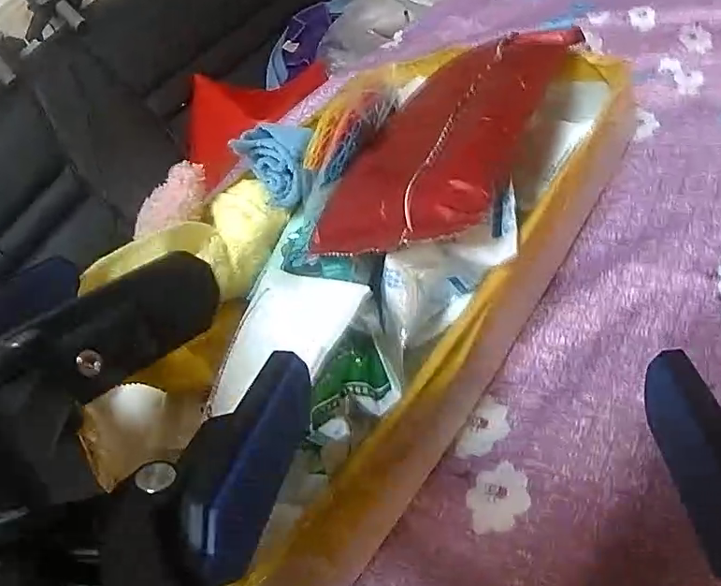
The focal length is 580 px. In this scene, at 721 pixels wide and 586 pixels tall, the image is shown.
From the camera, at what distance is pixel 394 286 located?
21.0 cm

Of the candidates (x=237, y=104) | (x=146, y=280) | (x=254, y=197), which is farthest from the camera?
(x=237, y=104)

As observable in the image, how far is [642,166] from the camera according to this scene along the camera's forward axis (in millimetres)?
261

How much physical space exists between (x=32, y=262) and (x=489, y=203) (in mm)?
1059

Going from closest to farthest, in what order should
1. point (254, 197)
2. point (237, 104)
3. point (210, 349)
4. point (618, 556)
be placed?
point (618, 556) → point (210, 349) → point (254, 197) → point (237, 104)

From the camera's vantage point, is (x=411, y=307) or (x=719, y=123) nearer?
(x=411, y=307)

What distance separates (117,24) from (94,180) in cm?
34.4

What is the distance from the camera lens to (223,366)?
23.5 cm

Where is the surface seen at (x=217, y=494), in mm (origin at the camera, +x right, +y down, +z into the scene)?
(-23, 31, 84)

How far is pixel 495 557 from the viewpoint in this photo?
17.6 centimetres

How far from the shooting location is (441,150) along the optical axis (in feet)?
0.715

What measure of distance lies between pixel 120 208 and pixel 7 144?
0.276 m

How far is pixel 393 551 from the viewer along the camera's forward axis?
0.192m

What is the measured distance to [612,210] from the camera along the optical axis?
0.829 feet

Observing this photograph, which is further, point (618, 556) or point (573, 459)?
point (573, 459)

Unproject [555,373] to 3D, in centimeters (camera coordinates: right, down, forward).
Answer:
(7.4, 3.2, 21.4)

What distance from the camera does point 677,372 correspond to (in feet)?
0.313

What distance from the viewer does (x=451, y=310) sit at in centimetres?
20.6

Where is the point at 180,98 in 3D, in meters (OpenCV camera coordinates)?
(-0.397, -0.391, 1.133)

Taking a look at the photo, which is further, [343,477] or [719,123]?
[719,123]

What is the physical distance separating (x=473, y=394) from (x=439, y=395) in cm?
2.9

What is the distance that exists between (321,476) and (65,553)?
0.093m
